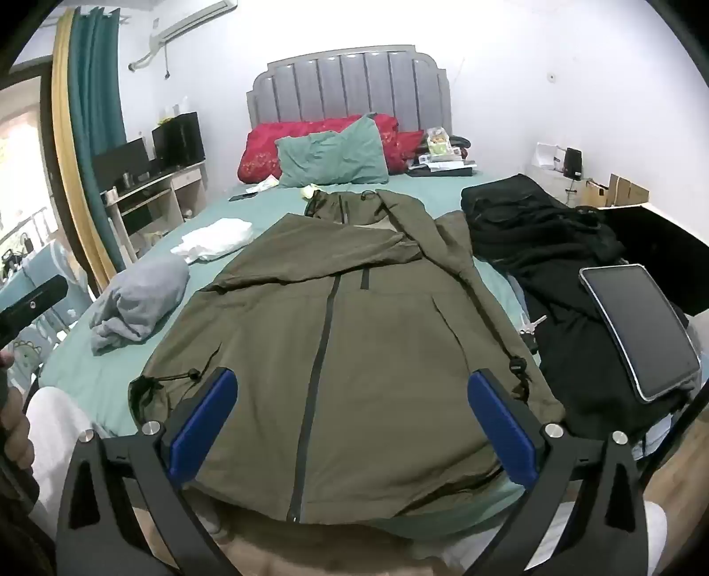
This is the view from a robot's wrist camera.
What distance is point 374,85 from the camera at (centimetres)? Roughly 151.6 centimetres
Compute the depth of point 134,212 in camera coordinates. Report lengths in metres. Roughly 1.550 metres
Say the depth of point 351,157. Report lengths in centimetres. Roughly 121.1 centimetres
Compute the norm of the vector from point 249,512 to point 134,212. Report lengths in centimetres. Roughly 225.8 centimetres
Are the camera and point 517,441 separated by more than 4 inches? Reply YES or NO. NO
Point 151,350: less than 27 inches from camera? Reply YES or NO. YES
